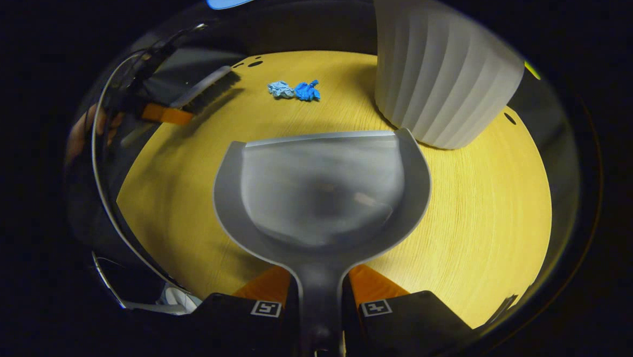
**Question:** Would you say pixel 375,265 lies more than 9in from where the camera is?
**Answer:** no

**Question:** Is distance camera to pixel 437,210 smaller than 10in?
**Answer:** yes

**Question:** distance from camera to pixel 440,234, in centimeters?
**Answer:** 13.5

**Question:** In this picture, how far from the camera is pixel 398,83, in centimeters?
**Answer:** 14.8

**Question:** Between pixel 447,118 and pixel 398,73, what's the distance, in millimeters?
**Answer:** 75

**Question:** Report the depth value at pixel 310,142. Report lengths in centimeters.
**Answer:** 17.8

